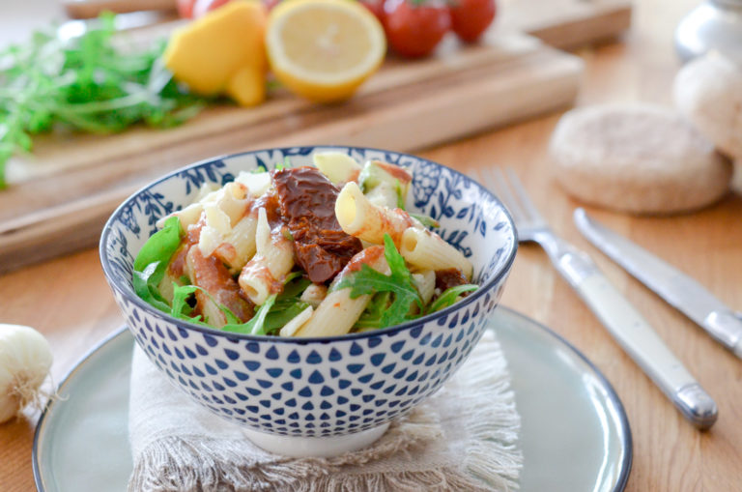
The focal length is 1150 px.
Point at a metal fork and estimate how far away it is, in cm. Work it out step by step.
Location: (607, 303)
Opposite edges: (487, 170), (711, 423)
Size in the image = sqrt((711 - 487)^2 + (423 - 170)^2) = 338 px
Actual size: about 15.3 cm
Depth = focal length * actual size / size in the image = 1150 * 15.3 / 338 = 52.1 cm
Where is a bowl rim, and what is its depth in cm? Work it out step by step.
Location: (310, 338)
Opposite edges: (99, 254), (513, 260)
Size in the image = sqrt((513 - 99)^2 + (260 - 254)^2) = 414 px
Actual size: about 14.3 cm
Depth = focal length * actual size / size in the image = 1150 * 14.3 / 414 = 39.7 cm
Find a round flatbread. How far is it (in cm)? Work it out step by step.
Location: (637, 160)
Opposite edges: (552, 143), (729, 178)
Size in the image = sqrt((729 - 552)^2 + (178 - 143)^2) = 180 px
Actual size: about 10.5 cm
Depth = focal length * actual size / size in the image = 1150 * 10.5 / 180 = 67.1 cm
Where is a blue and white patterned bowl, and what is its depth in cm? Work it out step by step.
Location: (315, 364)
Opposite edges: (132, 330), (498, 298)
Size in the image = sqrt((498 - 132)^2 + (330 - 298)^2) = 367 px
Actual size: about 12.8 cm
Depth = focal length * actual size / size in the image = 1150 * 12.8 / 367 = 40.1 cm
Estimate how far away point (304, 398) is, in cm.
39.4
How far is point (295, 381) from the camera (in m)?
0.39
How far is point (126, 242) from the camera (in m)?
0.44
